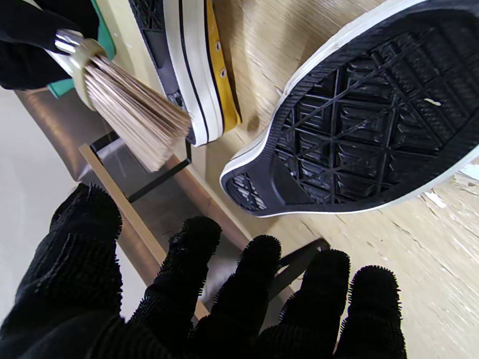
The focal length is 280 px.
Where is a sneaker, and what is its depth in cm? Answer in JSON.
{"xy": [407, 94], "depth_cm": 10.7}
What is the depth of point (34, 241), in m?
0.576
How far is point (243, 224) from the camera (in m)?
0.536
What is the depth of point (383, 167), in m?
0.130
